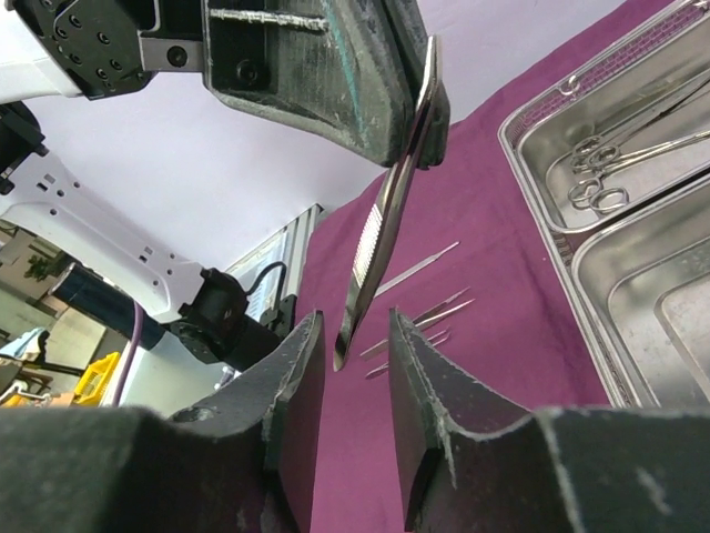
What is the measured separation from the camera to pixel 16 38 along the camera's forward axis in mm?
254

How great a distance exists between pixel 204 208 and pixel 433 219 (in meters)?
0.458

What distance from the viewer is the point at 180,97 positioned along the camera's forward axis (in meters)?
0.714

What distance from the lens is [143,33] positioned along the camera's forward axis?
0.143 meters

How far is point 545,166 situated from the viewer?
1.485 feet

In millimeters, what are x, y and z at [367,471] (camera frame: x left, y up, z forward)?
(-11, -170, 397)

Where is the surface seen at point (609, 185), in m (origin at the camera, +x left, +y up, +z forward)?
(-0.213, 0.067, 0.397)

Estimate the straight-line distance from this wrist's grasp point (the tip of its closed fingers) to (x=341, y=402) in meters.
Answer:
0.344

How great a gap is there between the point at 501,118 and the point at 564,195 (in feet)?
0.643

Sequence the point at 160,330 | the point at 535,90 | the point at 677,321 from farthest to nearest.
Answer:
the point at 160,330 → the point at 535,90 → the point at 677,321

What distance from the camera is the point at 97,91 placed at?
0.264 metres

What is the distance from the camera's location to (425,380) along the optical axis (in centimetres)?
9.0

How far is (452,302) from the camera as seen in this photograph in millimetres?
451

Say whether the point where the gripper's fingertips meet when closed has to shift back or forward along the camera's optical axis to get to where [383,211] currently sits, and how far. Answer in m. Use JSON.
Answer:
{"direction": "back", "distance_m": 0.046}

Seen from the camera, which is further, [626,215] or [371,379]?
[371,379]

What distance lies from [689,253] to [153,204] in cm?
78.6

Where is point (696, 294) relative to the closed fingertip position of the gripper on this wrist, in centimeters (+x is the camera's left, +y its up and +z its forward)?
(-21.4, 0.0, 14.6)

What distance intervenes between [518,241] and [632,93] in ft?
0.521

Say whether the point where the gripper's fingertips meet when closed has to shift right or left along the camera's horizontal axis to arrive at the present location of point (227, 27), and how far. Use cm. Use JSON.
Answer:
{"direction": "left", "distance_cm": 3.5}

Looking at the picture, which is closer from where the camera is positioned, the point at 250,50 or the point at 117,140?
the point at 250,50

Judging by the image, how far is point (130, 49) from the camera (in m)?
0.229

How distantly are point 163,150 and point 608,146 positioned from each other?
0.643 meters

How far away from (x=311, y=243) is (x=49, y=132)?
45.3cm

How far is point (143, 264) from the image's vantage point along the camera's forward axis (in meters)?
0.476

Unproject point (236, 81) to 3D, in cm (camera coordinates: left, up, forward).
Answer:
(3.5, 5.4, 14.1)

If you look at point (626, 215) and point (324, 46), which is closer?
point (324, 46)

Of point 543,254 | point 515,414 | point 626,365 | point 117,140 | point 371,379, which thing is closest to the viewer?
point 515,414
